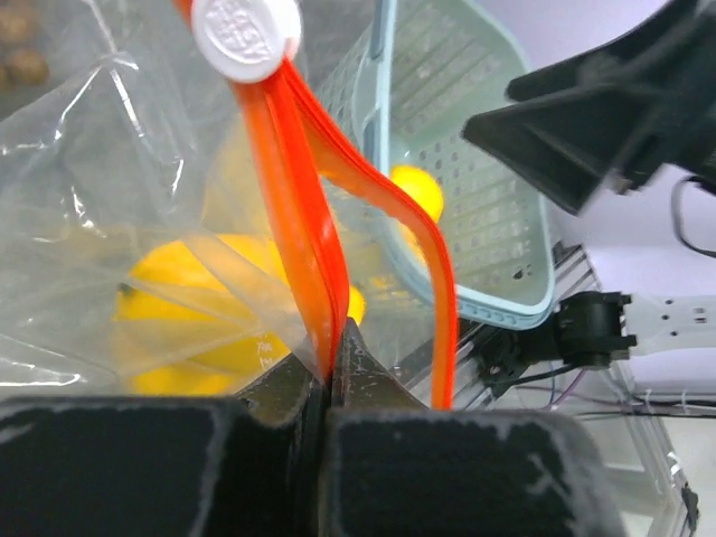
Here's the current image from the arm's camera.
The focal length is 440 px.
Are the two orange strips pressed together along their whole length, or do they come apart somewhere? They come apart below the round white piece, leaving a gap between them.
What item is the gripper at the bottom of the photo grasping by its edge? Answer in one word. Bag
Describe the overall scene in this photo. A dark gripper in the foreground pinches the orange edge of a clear plastic bag, with bright yellow shapes visible through the plastic. Behind it is a pale green perforated basket with something yellow in it. Another black gripper reaches in from the right, with robot hardware, cables and a metal frame below it.
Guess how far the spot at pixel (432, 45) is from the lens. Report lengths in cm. About 45.2cm.
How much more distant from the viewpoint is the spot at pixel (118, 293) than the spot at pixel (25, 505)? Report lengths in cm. About 27.7cm.
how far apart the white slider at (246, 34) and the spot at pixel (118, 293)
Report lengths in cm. About 27.8cm.
